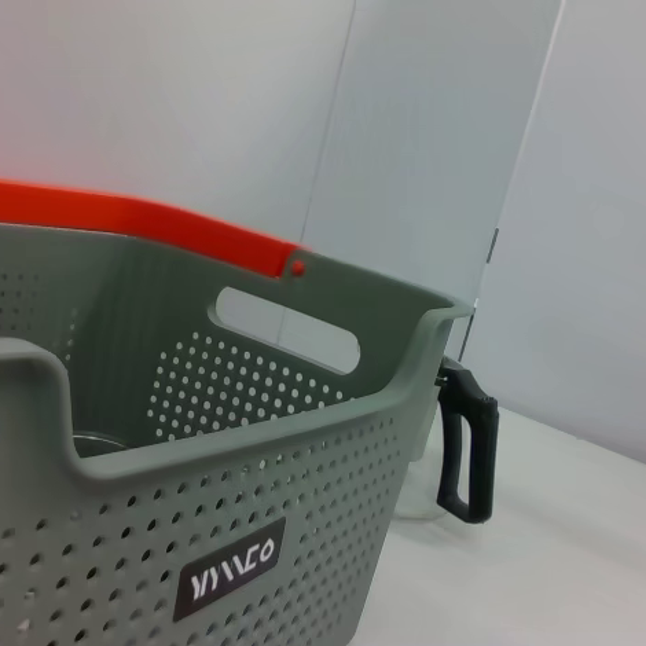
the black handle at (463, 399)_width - 0.039 m.
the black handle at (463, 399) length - 0.109 m.
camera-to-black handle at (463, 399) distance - 0.597 m.
